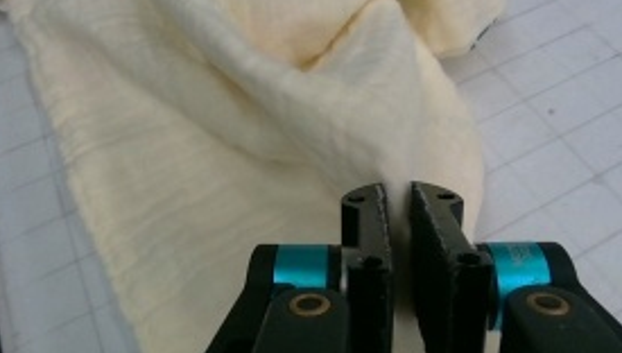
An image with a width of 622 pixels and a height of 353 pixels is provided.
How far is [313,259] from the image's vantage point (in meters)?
0.086

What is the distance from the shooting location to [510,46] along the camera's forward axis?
0.197 meters

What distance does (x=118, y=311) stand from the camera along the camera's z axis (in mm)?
152

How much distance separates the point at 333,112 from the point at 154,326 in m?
0.084

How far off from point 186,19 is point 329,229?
9.7 centimetres

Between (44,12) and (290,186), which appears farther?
(44,12)

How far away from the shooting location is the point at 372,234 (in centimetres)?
8.7

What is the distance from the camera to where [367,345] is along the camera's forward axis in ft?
0.252

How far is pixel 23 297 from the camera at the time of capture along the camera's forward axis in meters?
0.159

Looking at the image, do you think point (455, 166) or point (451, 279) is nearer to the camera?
point (451, 279)

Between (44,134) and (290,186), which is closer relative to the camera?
(290,186)

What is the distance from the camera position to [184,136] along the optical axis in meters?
0.188

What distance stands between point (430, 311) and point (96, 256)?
0.120m

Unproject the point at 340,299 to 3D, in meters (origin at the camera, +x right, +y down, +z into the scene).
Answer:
(0.004, 0.018, 0.069)

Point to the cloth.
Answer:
(240, 84)

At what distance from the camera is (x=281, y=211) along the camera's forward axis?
0.543ft

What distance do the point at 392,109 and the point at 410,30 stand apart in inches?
1.31

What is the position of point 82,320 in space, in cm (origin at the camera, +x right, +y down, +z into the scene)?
(-6.9, 4.4, 15.2)
